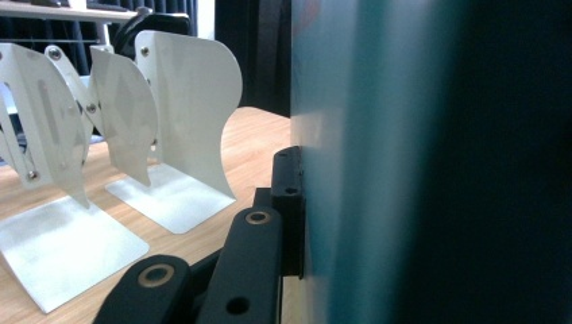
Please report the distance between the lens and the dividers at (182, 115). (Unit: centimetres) Roughly 35.2 centimetres.
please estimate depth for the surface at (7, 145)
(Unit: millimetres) The surface at (7, 145) sits about 262 millimetres away.
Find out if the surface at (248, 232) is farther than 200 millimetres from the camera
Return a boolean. false
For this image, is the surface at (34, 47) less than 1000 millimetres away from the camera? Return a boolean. false
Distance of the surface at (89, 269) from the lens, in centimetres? 23.7 centimetres or so.
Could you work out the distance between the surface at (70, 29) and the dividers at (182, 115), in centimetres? Approximately 171.7 centimetres.
